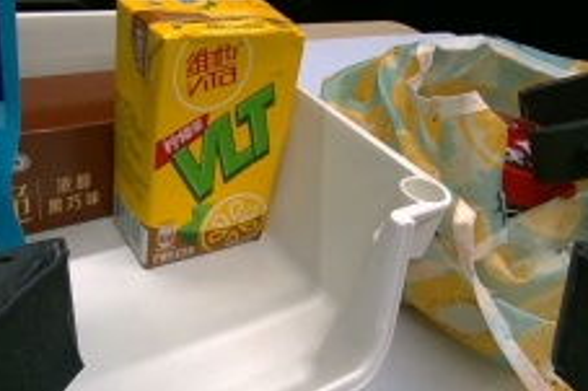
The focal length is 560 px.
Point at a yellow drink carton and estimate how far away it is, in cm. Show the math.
Pixel: (208, 122)
Endpoints: (117, 132), (288, 132)
Span in the image = 288 - 117 = 171 px
True span: about 7.3 cm
Distance = focal length * true span / span in the image = 560 * 7.3 / 171 = 23.9 cm
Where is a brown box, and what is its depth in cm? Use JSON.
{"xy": [66, 151], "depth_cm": 24.4}
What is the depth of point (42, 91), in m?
0.256
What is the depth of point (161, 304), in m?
0.244
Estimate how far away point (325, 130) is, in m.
0.240
